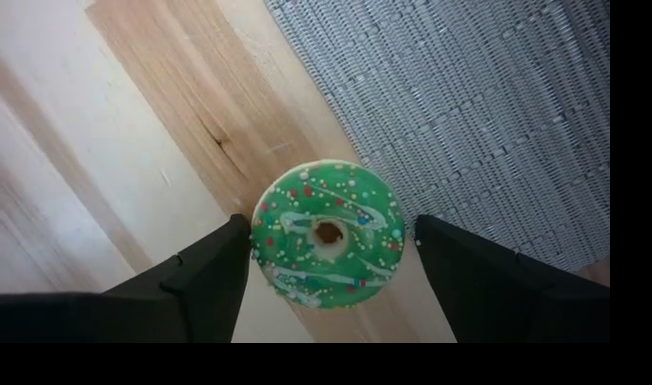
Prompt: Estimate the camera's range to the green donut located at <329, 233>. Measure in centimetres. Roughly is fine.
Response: 10 cm

